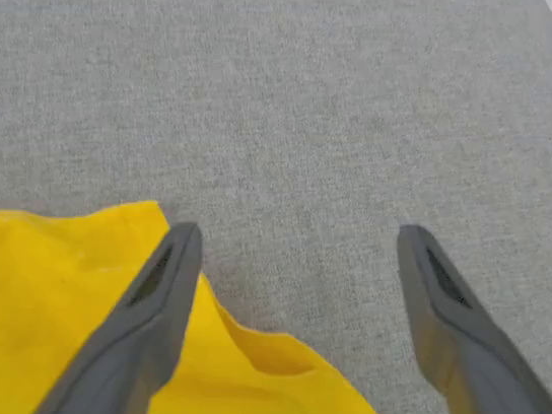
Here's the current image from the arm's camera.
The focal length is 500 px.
Operator: is the spot at (435,320) further away than 40 mm from cam
(yes/no)
Robot: Yes
Operator: Determine the distance from the spot at (385,98) to the spot at (417,161).
Robot: Approx. 34 mm
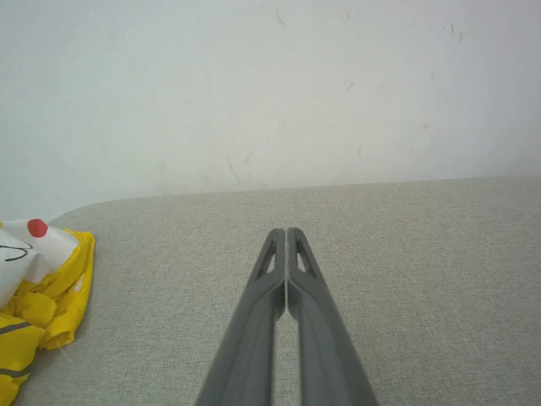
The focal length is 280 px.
Operator: is the spot at (315,26) further away than 200 mm from cam
(yes/no)
Robot: Yes
Operator: Determine the distance from the garment @ (4,304) to the spot at (315,26).
Robot: Approx. 502 mm
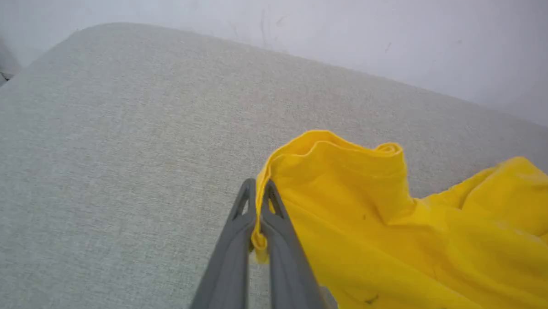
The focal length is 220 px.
Operator: is the spot at (169,73) further away than 200 mm from cam
(yes/no)
Robot: Yes
Operator: Determine the distance from the spot at (451,260) to the spot at (105,141).
Robot: Approx. 292 mm
